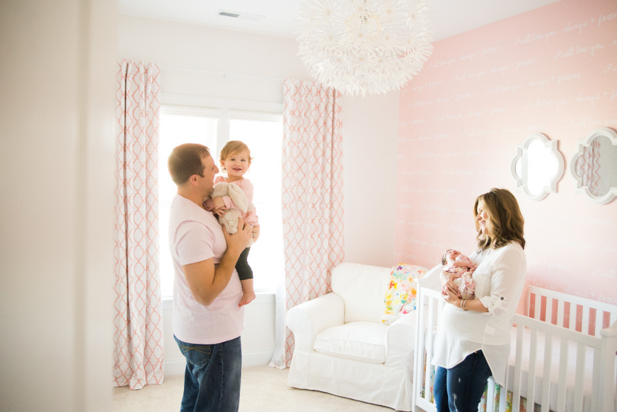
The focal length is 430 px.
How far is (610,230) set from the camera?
8.13 ft

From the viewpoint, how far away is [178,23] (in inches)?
131

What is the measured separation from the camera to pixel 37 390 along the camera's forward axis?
0.35 m

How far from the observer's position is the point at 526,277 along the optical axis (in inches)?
116

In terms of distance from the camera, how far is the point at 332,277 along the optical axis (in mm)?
3720

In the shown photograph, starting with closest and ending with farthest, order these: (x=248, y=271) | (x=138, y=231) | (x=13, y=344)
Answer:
(x=13, y=344), (x=248, y=271), (x=138, y=231)

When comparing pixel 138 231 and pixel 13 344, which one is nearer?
pixel 13 344

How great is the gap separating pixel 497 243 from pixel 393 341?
1.25m

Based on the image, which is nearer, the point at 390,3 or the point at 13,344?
the point at 13,344

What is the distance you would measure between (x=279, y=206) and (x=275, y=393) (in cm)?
149

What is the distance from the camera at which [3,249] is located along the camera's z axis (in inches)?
12.9

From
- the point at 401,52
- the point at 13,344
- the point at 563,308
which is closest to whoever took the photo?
the point at 13,344

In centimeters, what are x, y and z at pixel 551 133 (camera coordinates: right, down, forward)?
(160, -48, 280)

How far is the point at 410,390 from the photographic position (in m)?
2.81

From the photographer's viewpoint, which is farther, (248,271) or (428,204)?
(428,204)

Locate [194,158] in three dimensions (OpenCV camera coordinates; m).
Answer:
(-0.40, -0.17, 1.52)

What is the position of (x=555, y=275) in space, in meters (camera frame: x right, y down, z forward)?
(1.62, 0.45, 2.79)

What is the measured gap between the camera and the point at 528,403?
2007 mm

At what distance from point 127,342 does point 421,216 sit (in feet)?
8.63

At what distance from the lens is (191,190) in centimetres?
154

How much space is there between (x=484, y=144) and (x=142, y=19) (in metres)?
2.75

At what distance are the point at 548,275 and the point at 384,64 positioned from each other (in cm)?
187

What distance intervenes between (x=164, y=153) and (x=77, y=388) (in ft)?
10.5
